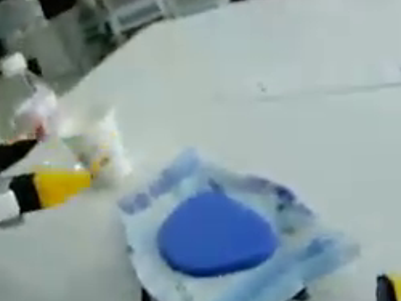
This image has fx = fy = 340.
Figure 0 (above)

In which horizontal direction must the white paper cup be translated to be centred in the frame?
Right

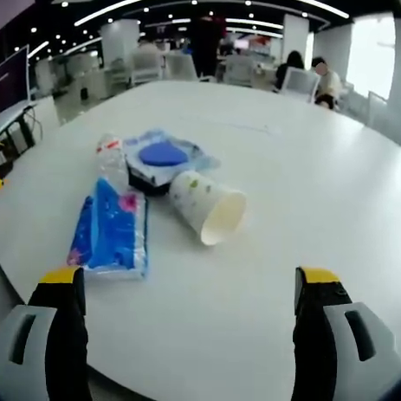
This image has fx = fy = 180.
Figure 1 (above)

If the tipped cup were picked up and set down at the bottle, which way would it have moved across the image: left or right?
Left

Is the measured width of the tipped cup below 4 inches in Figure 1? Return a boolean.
True

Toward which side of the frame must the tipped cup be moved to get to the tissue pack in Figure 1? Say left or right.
Left

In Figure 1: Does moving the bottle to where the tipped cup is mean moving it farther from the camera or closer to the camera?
Closer

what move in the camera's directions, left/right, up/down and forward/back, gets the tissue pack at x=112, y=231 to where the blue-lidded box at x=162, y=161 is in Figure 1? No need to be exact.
Right 2 inches, up 4 inches and forward 3 inches

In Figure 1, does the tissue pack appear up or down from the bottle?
Down

